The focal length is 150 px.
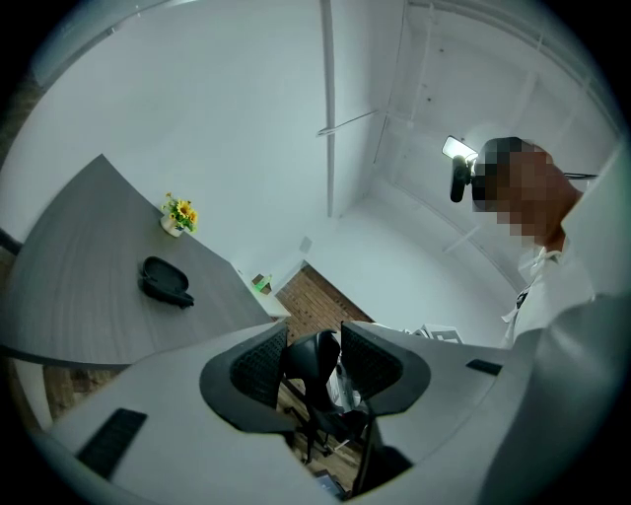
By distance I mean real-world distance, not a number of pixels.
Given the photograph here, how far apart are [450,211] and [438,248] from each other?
1.938 feet

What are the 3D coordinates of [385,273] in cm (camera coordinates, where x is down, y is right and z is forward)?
(31.5, 94.9, 186.3)

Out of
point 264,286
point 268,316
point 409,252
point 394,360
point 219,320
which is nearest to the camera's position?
point 394,360

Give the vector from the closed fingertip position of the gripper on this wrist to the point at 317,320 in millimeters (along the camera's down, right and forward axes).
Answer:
(869, 48, 1743)

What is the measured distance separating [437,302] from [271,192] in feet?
7.785

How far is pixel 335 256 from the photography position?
200.7 centimetres

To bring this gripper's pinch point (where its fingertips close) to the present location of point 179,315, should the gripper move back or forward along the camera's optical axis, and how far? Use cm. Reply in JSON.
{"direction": "forward", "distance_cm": 19.0}

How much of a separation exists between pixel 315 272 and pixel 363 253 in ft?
2.384

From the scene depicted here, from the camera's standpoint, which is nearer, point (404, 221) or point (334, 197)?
point (334, 197)

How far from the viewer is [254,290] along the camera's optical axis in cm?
124.3

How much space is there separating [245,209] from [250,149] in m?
0.426

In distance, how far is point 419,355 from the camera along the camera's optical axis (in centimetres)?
4.5

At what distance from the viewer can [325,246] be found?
2085 mm

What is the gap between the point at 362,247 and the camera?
203.2 centimetres

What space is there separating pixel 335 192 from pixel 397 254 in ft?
3.989

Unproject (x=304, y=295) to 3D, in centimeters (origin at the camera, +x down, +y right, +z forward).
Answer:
(62.5, -13.1, 199.8)

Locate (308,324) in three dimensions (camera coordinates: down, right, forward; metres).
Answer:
(0.986, -0.073, 1.836)

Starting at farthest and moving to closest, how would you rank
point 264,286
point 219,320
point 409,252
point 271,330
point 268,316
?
point 409,252, point 264,286, point 268,316, point 219,320, point 271,330

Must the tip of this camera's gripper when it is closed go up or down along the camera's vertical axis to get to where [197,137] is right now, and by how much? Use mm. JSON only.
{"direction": "up", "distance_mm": 596}

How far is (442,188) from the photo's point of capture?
1498mm

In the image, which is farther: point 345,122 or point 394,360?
point 345,122

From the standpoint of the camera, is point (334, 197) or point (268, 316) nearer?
point (268, 316)

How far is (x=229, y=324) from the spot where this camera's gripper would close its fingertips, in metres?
0.554

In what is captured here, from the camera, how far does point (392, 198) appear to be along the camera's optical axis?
2.083 meters

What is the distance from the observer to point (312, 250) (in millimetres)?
2042

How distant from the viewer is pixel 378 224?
7.066 feet

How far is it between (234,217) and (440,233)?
2.573m
